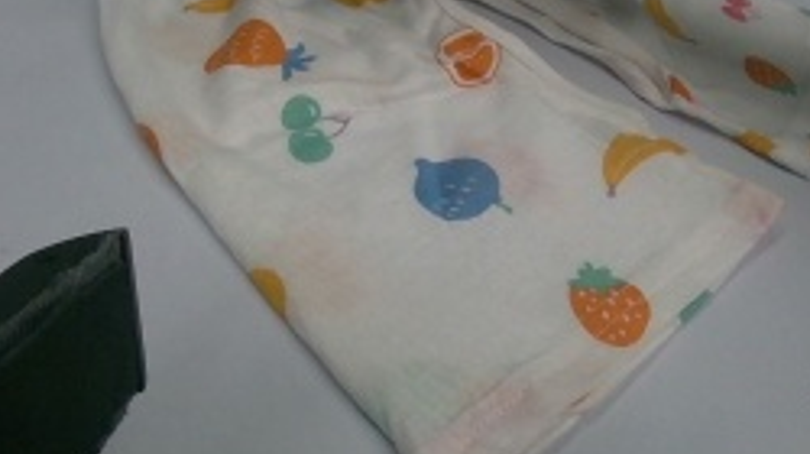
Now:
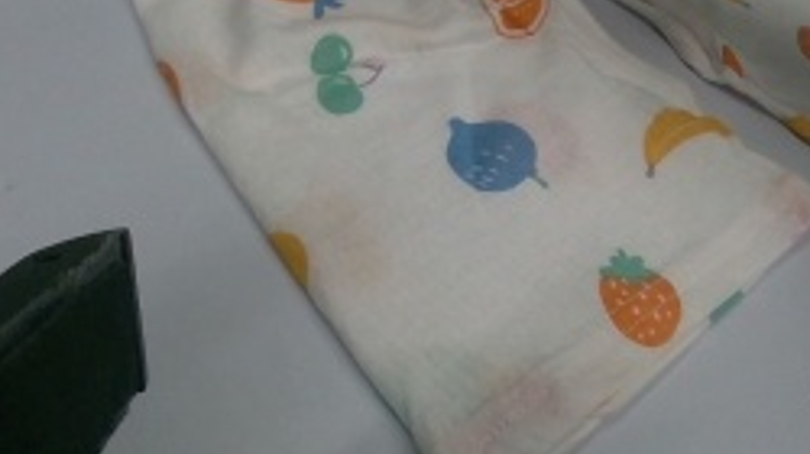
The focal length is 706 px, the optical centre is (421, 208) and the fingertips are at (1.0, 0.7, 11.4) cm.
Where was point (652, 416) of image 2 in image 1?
[632, 412]
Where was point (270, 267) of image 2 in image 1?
[250, 300]
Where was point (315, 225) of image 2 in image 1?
[292, 260]
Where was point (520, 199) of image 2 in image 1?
[486, 224]
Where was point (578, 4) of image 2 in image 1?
[530, 53]
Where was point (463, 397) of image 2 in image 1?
[442, 405]
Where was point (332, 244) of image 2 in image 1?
[308, 276]
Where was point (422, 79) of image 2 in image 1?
[387, 127]
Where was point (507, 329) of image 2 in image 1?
[480, 340]
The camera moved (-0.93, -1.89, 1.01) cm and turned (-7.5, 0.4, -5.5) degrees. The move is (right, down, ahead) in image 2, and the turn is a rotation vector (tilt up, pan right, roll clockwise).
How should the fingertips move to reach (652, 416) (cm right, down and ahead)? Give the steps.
Match in image 1: (632, 412)
Lens distortion: small
Without the rotation = (632, 412) rotated by (7.5, -0.4, 5.5) degrees = (605, 333)
Parallax in y = 333 − 416 = -83 px
Pixels from centre = 333 − 208 = 125 px
Depth = (focal length × move down − pixels from centre × move ahead) ÷ parallax = (706 × (-1.89) − 125 × 1.01) ÷ (-83) = (-1334.34 − 126.25) ÷ (-83) = -1460.59 ÷ (-83) = 17.6 cm
Right of the camera = (x − centre x) × depth ÷ focal length = (652 − 421) × 17.6 ÷ 706 = 5.8 cm
Down from the camera = (y − centre y) × depth ÷ focal length = (416 − 208) × 17.6 ÷ 706 = 5.2 cm
Offset = (right, down, depth) − fingertips = (5.8, 5.2, 17.6) − (1.0, 0.7, 11.4) = (4.8, 4.5, 6.2) cm
Between the fingers? no
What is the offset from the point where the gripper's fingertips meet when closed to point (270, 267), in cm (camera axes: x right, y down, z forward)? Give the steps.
Match in image 1: (250, 300)
Lens distortion: small
Without the rotation = (250, 300) rotated by (7.5, -0.4, 5.5) degrees = (242, 190)
Parallax in y = 190 − 267 = -77 px
Pixels from centre = 190 − 208 = -18 px
Depth = (focal length × move down − pixels from centre × move ahead) ÷ parallax = (706 × (-1.89) − (-18) × 1.01) ÷ (-77) = (-1334.34 − (-18.18)) ÷ (-77) = -1316.16 ÷ (-77) = 17.1 cm
Right of the camera = (x − centre x) × depth ÷ focal length = (270 − 421) × 17.1 ÷ 706 = -3.7 cm
Down from the camera = (y − centre y) × depth ÷ focal length = (267 − 208) × 17.1 ÷ 706 = 1.4 cm
Offset = (right, down, depth) − fingertips = (-3.7, 1.4, 17.1) − (1.0, 0.7, 11.4) = (-4.7, 0.7, 5.7) cm
Between the fingers? no
